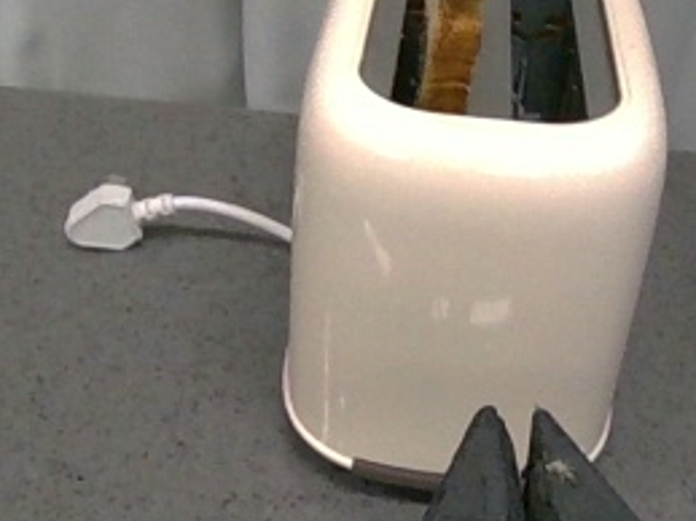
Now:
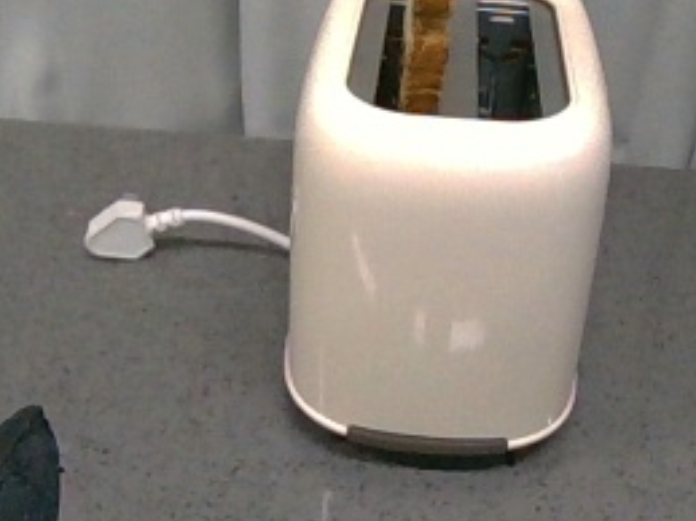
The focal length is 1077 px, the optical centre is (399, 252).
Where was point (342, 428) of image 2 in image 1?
[347, 461]
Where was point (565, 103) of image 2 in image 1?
[614, 101]
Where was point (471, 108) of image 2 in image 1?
[505, 103]
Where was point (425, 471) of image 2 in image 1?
[440, 508]
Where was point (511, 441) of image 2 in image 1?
hidden
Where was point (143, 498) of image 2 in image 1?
out of view
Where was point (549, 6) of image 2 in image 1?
out of view
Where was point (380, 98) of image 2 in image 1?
[398, 86]
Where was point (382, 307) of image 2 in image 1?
[396, 331]
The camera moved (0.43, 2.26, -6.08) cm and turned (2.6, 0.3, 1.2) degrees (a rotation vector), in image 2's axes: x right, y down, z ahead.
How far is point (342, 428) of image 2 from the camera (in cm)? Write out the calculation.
In image 1: (347, 461)
Lens distortion: small
Without the rotation = (347, 461) rotated by (-2.6, -0.3, -1.2) degrees = (346, 513)
Shift in y = 513 - 428 = 85 px
Pixels from centre = 513 - 252 = 261 px
Depth = (focal length * move down - pixels from centre * move ahead) / shift = (1077 * 2.26 - 261 * (-6.08)) / 85 = (2434.02 - (-1586.88)) / 85 = 4020.9 / 85 = 47.3 cm
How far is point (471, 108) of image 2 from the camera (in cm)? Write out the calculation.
In image 1: (505, 103)
Lens distortion: small
Without the rotation = (505, 103) rotated by (-2.6, -0.3, -1.2) degrees = (496, 150)
Shift in y = 150 - 108 = 42 px
Pixels from centre = 150 - 252 = -102 px
Depth = (focal length * move down - pixels from centre * move ahead) / shift = (1077 * 2.26 - (-102) * (-6.08)) / 42 = (2434.02 - 620.16) / 42 = 1813.86 / 42 = 43.2 cm
